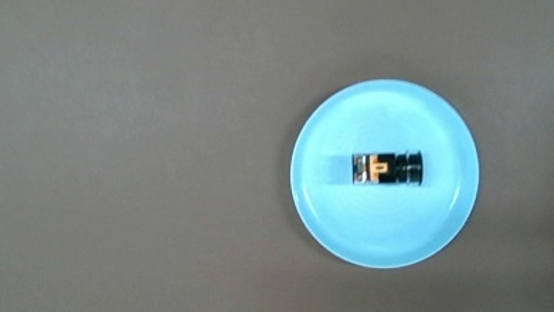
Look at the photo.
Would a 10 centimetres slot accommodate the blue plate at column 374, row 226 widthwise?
No.
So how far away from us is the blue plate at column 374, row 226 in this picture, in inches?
Estimated at 22.0 inches.
